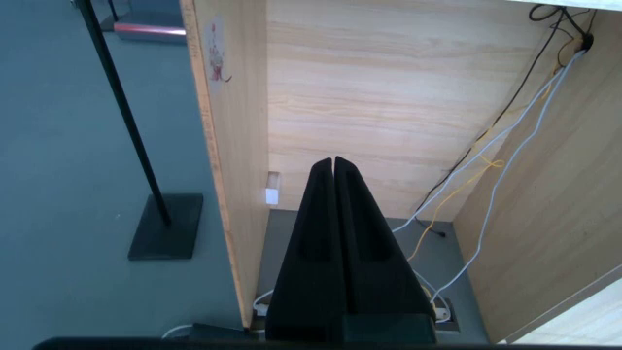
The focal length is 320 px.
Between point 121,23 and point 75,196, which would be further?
point 121,23

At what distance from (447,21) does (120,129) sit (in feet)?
4.393

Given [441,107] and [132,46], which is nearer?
[441,107]

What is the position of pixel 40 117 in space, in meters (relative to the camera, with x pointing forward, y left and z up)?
(1.437, 1.193, 0.293)

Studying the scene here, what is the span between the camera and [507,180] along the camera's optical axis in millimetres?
972

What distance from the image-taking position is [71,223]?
1135mm

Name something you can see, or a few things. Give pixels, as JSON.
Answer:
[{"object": "cables", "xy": [506, 167]}]

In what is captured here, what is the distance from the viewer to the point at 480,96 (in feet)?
2.975

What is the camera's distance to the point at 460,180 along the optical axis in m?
1.134

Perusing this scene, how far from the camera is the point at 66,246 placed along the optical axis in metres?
1.083

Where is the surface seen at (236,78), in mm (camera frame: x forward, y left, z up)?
(521, 119, 169)

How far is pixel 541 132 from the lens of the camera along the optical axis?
2.821 ft

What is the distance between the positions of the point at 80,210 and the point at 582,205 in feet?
4.941

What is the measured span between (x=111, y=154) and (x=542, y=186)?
150.9 centimetres

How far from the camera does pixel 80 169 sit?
1.274 metres

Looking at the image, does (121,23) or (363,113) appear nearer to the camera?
(363,113)

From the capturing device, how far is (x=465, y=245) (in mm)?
1175

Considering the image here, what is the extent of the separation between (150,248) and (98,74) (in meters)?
1.106
